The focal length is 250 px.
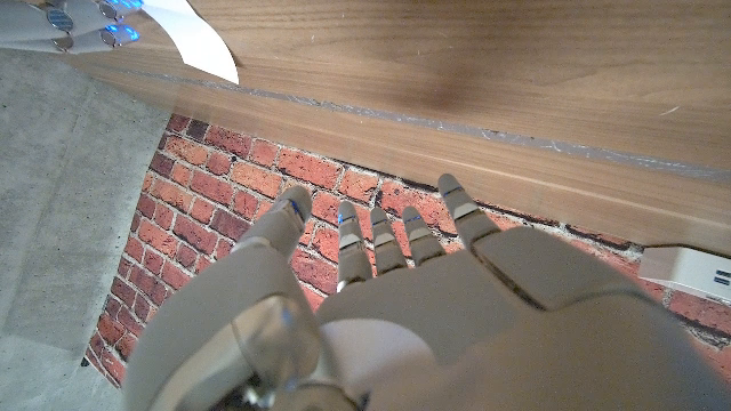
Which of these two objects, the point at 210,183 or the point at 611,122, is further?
the point at 210,183

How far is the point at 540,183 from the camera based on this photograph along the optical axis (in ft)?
0.973

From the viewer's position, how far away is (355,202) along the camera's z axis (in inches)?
22.35

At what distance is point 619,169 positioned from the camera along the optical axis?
0.210m

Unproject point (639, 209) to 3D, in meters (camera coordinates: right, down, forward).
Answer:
(0.294, -0.002, 0.268)

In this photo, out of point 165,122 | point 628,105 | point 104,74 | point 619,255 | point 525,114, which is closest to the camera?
point 628,105

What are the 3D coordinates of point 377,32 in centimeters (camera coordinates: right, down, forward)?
(1.1, -10.4, 16.1)

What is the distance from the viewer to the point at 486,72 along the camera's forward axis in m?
0.160

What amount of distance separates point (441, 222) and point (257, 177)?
0.483 m

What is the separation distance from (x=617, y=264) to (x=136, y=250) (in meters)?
1.223

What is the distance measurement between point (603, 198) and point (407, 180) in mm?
310

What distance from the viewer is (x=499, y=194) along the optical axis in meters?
0.397

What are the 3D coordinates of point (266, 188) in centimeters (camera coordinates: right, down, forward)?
(-24.5, -5.6, 66.6)

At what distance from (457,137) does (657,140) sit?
0.137 metres

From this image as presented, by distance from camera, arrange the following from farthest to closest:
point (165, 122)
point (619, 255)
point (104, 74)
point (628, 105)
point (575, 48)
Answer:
point (165, 122), point (104, 74), point (619, 255), point (628, 105), point (575, 48)

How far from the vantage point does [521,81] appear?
157 mm

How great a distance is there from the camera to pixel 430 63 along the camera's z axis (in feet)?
0.560

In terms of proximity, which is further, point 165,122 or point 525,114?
point 165,122

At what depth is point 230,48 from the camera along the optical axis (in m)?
0.255

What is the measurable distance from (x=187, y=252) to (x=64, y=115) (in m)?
0.484

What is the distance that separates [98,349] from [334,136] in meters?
1.101

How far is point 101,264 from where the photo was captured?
872 mm

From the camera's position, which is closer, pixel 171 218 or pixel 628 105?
pixel 628 105
